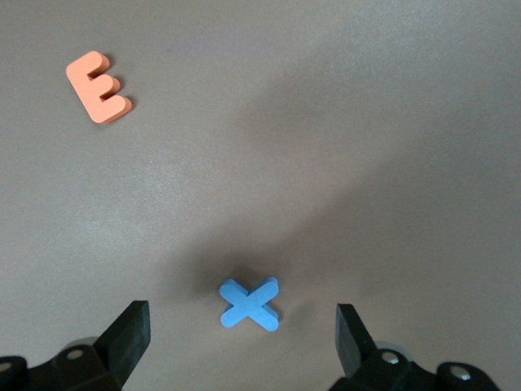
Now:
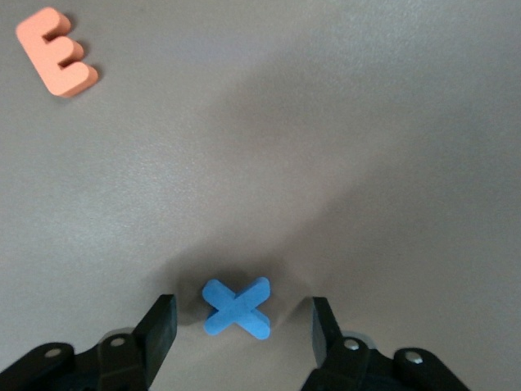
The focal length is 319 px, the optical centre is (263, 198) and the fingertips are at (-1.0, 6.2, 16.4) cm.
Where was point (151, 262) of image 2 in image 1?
[176, 264]
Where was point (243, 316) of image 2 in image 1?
[255, 311]
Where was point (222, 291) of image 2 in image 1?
[236, 289]
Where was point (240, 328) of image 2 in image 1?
[252, 321]
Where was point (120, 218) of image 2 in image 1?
[148, 226]
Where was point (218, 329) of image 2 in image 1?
[233, 322]
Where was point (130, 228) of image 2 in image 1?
[157, 234]
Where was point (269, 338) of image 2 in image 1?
[278, 330]
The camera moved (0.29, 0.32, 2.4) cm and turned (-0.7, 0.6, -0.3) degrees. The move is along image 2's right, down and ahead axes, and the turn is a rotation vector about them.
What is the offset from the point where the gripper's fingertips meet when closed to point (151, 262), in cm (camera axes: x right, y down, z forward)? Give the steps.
Same point in image 1: (176, 264)
Lens distortion: small
Without the rotation = (176, 264) rotated by (0.7, -0.6, 0.3) degrees = (172, 260)
Disparity in x = 172 - 151 = 21 px
Pixels from centre = 172 - 263 = -91 px
Depth = (focal length · move right - pixels from centre · move ahead) / disparity = (319 · 0.29 - (-91) · 2.4) / 21 = (92.51 - (-218.4)) / 21 = 310.91 / 21 = 14.8 cm
Right of the camera = (x - centre x) · depth / focal length = (151 - 263) · 14.8 / 319 = -5.2 cm
Down from the camera = (y - centre y) · depth / focal length = (262 - 198) · 14.8 / 319 = 3.0 cm
Offset = (right, down, depth) - fingertips = (-5.2, 3.0, 14.8) - (-1.0, 6.2, 16.4) = (-4.2, -3.2, -1.6) cm
Would the fingertips close on that exact spot? no
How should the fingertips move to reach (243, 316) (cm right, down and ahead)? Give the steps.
Same point in image 1: (255, 311)
Lens distortion: small
Without the rotation = (255, 311) rotated by (0.7, -0.6, 0.3) degrees = (251, 307)
Disparity in y = 307 - 316 = -9 px, too small to triangulate
Depth ≈ 14.7 cm
Right of the camera = (x - centre x) · depth / focal length = (243 - 263) · 14.7 / 319 = -0.9 cm
Down from the camera = (y - centre y) · depth / focal length = (316 - 198) · 14.7 / 319 = 5.4 cm
Offset = (right, down, depth) - fingertips = (-0.9, 5.4, 14.7) - (-1.0, 6.2, 16.4) = (0.1, -0.8, -1.7) cm
Would the fingertips close on that exact spot? yes
